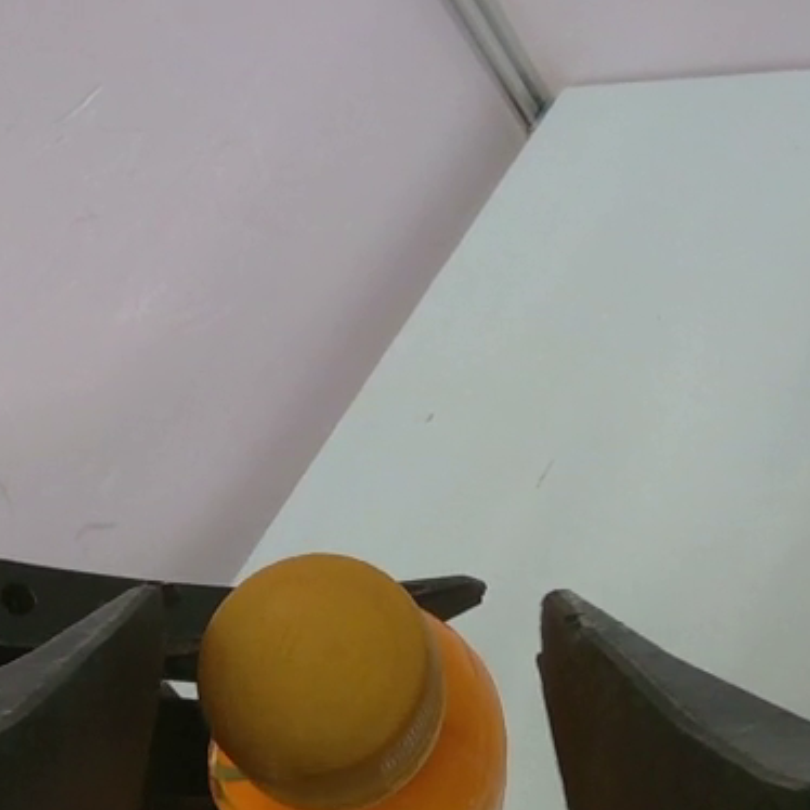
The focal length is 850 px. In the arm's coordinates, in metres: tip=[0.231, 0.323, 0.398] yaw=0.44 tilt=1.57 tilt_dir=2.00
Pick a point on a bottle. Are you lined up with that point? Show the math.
Bottle: pixel (354, 709)
Where the gripper would land, going straight down: (444, 676)
Offset right in the picture ≈ 0.003 m
Offset up in the picture ≈ -0.021 m
Picture right, in the arm's axes = (cos(yaw), sin(yaw)) = (cos(0.44), sin(0.44)) = (0.905, 0.426)
Picture up, in the arm's axes = (-sin(yaw), cos(yaw)) = (-0.426, 0.905)
Move = offset right × picture right + offset up × picture up = 0.003 × (0.905, 0.426) + (-0.021) × (-0.426, 0.905) = (0.012, -0.018) m
Goal = tip + move = (0.231, 0.323) + (0.012, -0.018) = (0.243, 0.305) m
Length of the move = √(0.012² + (-0.018)²) = 0.022 m
Lined up (within 0.02 m)? 0.022 ≥ 0.02, so no
